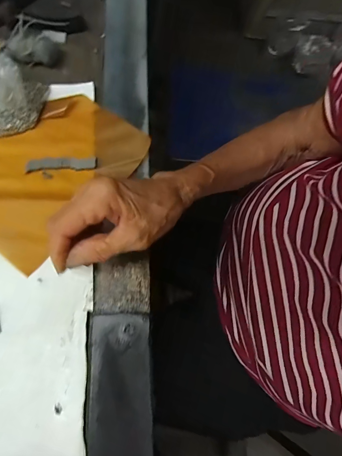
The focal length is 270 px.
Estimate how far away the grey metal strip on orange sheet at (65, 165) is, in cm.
29.8
